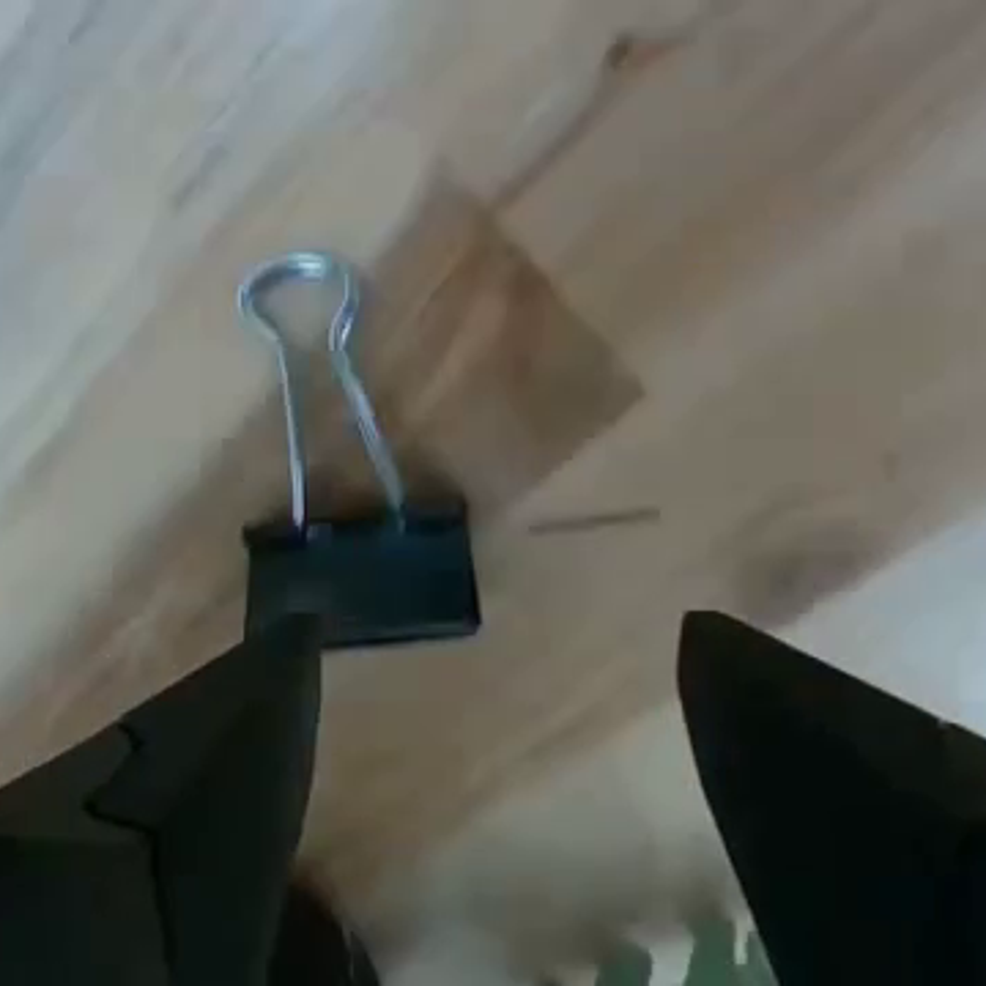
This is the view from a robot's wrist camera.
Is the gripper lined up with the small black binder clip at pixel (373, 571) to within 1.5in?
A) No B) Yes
B
